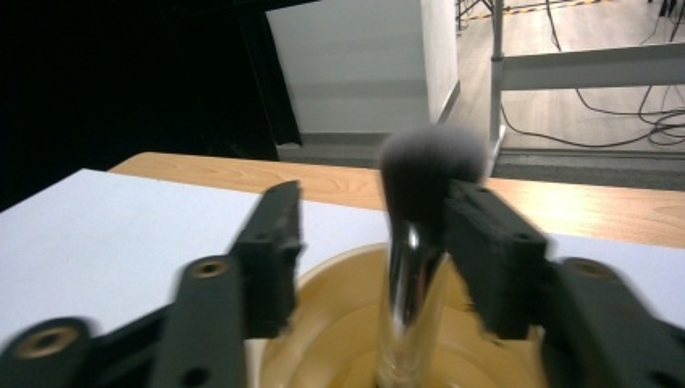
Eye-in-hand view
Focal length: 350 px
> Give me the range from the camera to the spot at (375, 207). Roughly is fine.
Roughly 36 cm
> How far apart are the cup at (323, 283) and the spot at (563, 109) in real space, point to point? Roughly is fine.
Roughly 204 cm
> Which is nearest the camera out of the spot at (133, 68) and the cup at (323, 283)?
The cup at (323, 283)
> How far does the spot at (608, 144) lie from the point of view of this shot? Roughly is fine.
Roughly 145 cm
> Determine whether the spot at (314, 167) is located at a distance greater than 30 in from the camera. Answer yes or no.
No
